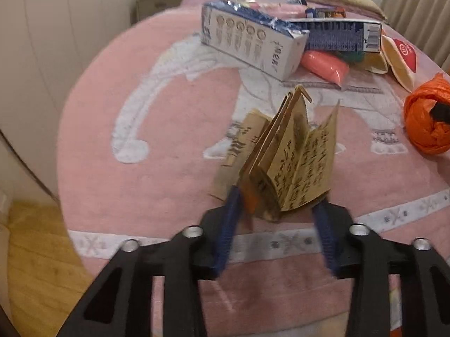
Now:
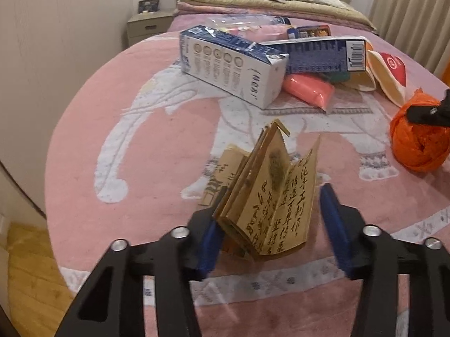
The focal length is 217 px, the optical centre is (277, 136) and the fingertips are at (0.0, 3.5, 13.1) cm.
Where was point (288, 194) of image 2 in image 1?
[309, 154]
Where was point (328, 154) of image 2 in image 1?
[343, 127]
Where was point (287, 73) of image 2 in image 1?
[306, 49]
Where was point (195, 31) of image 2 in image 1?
[217, 4]
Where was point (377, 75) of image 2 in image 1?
[389, 60]
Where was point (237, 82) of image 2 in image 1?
[258, 54]
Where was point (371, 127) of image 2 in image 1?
[382, 106]
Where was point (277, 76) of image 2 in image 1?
[297, 51]
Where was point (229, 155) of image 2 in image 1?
[252, 119]
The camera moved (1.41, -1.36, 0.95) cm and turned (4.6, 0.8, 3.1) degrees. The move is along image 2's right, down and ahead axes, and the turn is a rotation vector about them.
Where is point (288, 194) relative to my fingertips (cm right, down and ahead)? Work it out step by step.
Match in image 1: (309, 154)
Lens distortion: small
With the camera's turn undone = (309, 154) rotated by (-4.6, -0.8, -3.1) degrees = (308, 170)
Disparity in y = 170 − 194 = -24 px
Pixels from centre = 170 − 136 = 34 px
Depth = (focal length × move down − pixels from centre × move ahead) / disparity = (217 × (-1.36) − 34 × 0.95) / (-24) = (-295.12 − 32.3) / (-24) = -327.42 / (-24) = 13.6 cm
Right of the camera = (x − centre x) × depth / focal length = (288 − 277) × 13.6 / 217 = 0.7 cm
Down from the camera = (y − centre y) × depth / focal length = (194 − 136) × 13.6 / 217 = 3.6 cm
From the fingertips = (right, down, depth) − fingertips = (0.7, 3.6, 13.6) − (0.0, 3.5, 13.1) = (0.7, 0.1, 0.5) cm
Would closing now pinch that exact spot? yes
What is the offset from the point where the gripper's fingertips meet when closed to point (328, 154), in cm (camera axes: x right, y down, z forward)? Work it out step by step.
Match in image 1: (343, 127)
Lens distortion: too large to triangulate
Estimated depth ≈ 20.3 cm
Right of the camera ≈ 4.9 cm
Down from the camera ≈ 1.8 cm
From the fingertips = (right, down, depth) − fingertips = (4.9, 1.8, 20.3) − (0.0, 3.5, 13.1) = (4.9, -1.7, 7.2) cm
Would closing now pinch that exact spot? no
